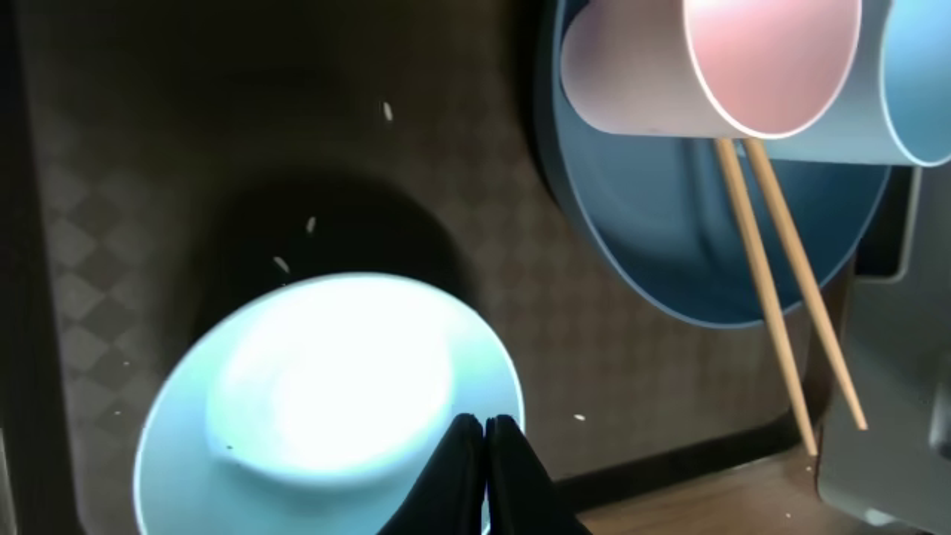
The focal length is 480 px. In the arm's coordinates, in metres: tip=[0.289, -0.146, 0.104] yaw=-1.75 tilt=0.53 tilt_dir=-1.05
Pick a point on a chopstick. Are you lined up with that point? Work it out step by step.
Chopstick: at (740, 202)
Going straight down, the gripper lands at: (366, 322)
Error right in the image ~ 0.155 m
Error up in the image ~ 0.049 m
Image right, in the arm's axes = (cos(yaw), sin(yaw)) = (cos(-1.75), sin(-1.75)) = (-0.178, -0.984)
Image up, in the arm's axes = (-sin(yaw), cos(yaw)) = (0.984, -0.178)
Move = error right * image right + error up * image up = 0.155 * (-0.178, -0.984) + 0.049 * (0.984, -0.178) = (0.021, -0.161) m
New position = tip + move = (0.289, -0.146) + (0.021, -0.161) = (0.310, -0.307) m
Length of the move = sqrt(0.021**2 + (-0.161)**2) = 0.162 m
Lined up (within 0.02 m)? 0.162 >= 0.02, so no
